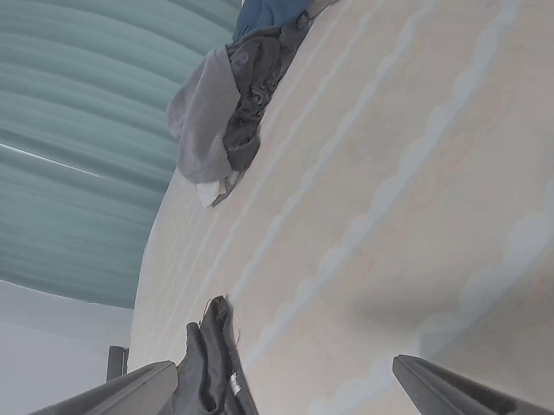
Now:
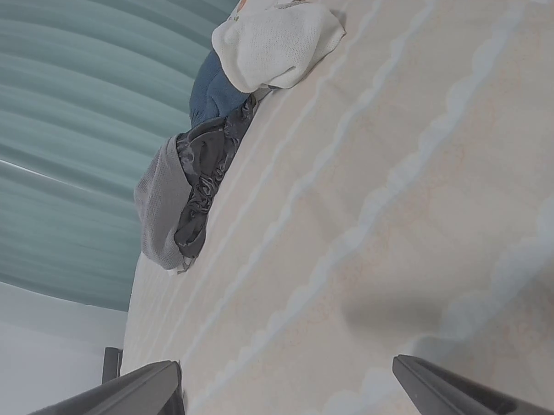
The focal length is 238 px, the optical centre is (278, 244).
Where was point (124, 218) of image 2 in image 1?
[131, 206]
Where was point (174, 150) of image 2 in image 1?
[224, 53]
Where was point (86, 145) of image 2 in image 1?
[92, 127]
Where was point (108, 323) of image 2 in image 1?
[112, 321]
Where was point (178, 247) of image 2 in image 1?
[227, 153]
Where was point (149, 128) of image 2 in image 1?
[159, 108]
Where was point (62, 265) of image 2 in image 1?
[64, 259]
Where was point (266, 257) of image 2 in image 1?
[390, 81]
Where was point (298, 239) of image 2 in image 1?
[436, 44]
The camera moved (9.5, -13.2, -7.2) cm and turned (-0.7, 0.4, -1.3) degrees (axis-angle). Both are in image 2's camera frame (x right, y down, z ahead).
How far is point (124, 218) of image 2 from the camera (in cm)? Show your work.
Match in image 1: (131, 206)
Lens distortion: too large to triangulate
Depth ≈ 170.7 cm
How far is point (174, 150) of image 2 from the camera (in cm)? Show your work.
Match in image 1: (224, 53)
Lens distortion: too large to triangulate
Depth ≈ 35.4 cm
